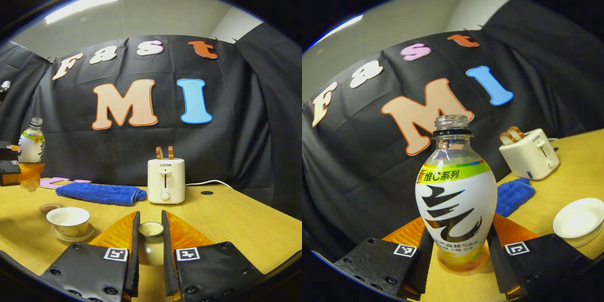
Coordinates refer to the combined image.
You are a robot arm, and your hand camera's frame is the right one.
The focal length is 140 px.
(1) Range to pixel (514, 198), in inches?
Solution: Roughly 13.6 inches from the viewpoint.
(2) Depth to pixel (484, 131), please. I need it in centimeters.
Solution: 71.3 centimeters.
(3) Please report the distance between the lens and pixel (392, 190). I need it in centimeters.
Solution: Maybe 66.6 centimeters.
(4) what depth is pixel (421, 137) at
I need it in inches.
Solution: Roughly 26.5 inches.
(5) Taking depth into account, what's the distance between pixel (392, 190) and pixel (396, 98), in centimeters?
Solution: Best guess: 58.7 centimeters.
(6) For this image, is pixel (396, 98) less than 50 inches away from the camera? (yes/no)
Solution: yes
